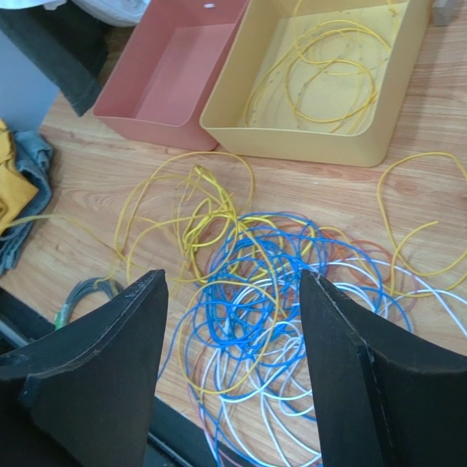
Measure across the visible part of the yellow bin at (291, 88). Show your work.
Actual size: about 19.0 cm
Edges: (223, 66), (407, 84)
Size in the image = sqrt((407 - 223)^2 + (84 - 66)^2) = 185 px
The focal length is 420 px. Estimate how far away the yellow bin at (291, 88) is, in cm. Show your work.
Depth = focal length * actual size / size in the image = 420 * 19.0 / 185 = 43.1 cm
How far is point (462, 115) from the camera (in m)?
0.355
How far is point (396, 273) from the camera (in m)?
0.335
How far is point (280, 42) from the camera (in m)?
0.501
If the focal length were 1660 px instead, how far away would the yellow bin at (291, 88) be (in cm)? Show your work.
Depth = focal length * actual size / size in the image = 1660 * 19.0 / 185 = 170.5 cm
